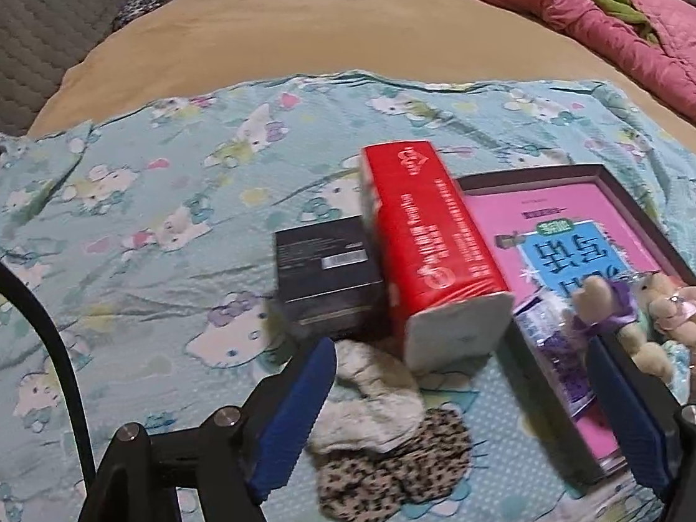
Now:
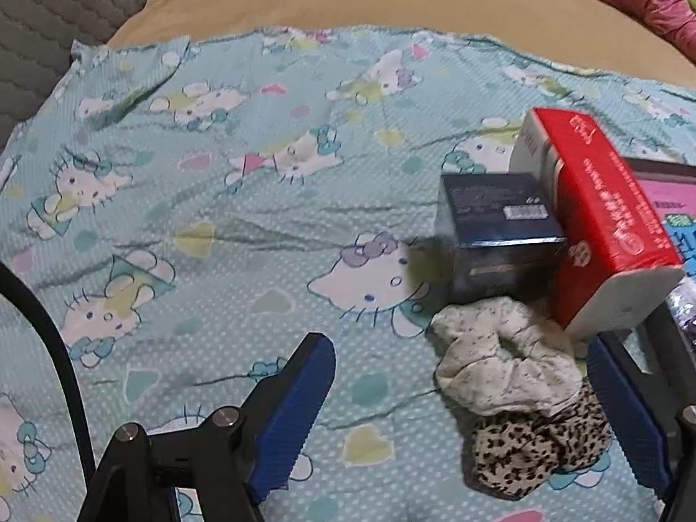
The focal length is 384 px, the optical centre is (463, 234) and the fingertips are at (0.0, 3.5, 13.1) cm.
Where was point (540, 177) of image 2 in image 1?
[367, 218]
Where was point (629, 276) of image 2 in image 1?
[434, 313]
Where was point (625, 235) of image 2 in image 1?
[433, 269]
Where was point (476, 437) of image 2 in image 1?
[321, 473]
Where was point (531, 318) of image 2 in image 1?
[371, 358]
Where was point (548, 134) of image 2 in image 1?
[372, 173]
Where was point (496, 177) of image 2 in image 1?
[326, 226]
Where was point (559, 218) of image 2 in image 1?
[377, 260]
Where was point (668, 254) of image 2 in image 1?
[486, 282]
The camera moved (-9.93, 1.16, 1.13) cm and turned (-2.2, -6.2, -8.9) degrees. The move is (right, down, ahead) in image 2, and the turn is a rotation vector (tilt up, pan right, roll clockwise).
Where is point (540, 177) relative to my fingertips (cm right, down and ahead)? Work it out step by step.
Same point in image 1: (367, 218)
Lens distortion: small
With the camera's turn undone = (367, 218) rotated by (2.2, 6.2, 8.9) degrees = (414, 192)
Shift in x = 414 − 540 = -126 px
Pixels from centre = 414 − 463 = -49 px
Depth = (focal length × move right − pixels from centre × move ahead) ÷ shift = (384 × (-9.93) − (-49) × 1.13) ÷ (-126) = (-3813.12 − (-55.37)) ÷ (-126) = -3757.75 ÷ (-126) = 29.8 cm
Right of the camera ≈ 6.1 cm
Down from the camera ≈ -4.6 cm
Offset = (right, down, depth) − fingertips = (6.1, -4.6, 29.8) − (0.0, 3.5, 13.1) = (6.1, -8.1, 16.7) cm
Between the fingers? no
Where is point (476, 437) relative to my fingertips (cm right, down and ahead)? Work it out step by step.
Same point in image 1: (321, 473)
Lens distortion: too large to triangulate
Depth by eye ≈ 20.4 cm
Right of the camera ≈ 0.8 cm
Down from the camera ≈ 12.0 cm
Offset = (right, down, depth) − fingertips = (0.8, 12.0, 20.4) − (0.0, 3.5, 13.1) = (0.8, 8.5, 7.3) cm
Between the fingers? no
